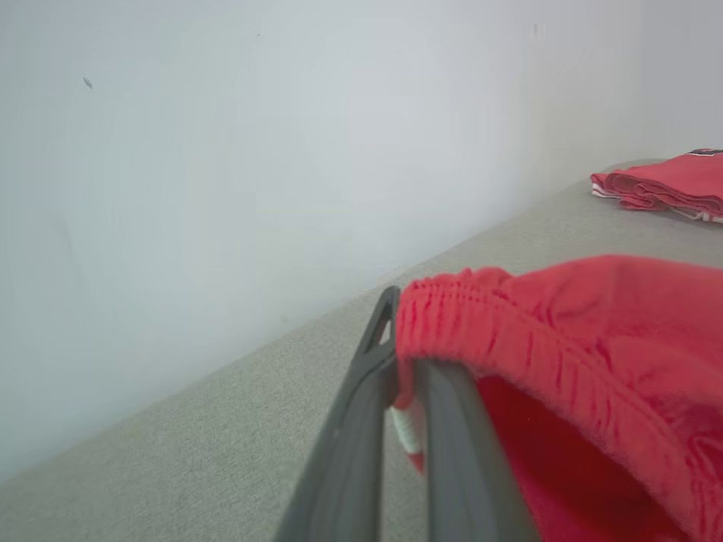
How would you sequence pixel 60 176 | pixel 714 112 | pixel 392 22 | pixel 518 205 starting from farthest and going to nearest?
pixel 714 112, pixel 518 205, pixel 392 22, pixel 60 176

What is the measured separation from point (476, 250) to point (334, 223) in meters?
0.209

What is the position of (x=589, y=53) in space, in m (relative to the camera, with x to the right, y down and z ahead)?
(0.394, -0.381, 0.597)

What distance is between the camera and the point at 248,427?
0.253 m

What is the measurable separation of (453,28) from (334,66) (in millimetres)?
184

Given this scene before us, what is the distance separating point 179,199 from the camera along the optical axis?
0.436 m

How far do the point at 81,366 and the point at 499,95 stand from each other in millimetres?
678

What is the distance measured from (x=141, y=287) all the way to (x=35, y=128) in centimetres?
18.3

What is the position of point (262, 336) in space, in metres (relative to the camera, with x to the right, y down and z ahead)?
(-0.139, 0.093, 0.530)

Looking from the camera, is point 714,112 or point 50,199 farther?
point 714,112

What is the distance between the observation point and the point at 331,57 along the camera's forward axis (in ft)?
1.470

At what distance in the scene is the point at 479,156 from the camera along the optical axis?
58.0 centimetres

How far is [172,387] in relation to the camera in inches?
19.69

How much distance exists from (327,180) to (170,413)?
1.073 ft

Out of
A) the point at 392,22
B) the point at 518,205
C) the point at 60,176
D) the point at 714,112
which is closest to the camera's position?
the point at 60,176

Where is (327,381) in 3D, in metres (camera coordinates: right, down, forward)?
(-0.025, 0.083, 0.275)

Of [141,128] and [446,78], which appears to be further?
[446,78]

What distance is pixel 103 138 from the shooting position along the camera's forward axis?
1.280 ft

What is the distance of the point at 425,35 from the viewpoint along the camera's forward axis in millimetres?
482

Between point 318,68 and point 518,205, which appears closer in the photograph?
point 318,68

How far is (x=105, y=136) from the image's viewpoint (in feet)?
1.279

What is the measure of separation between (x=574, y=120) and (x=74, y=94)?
718mm

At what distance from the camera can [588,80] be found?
0.616 meters
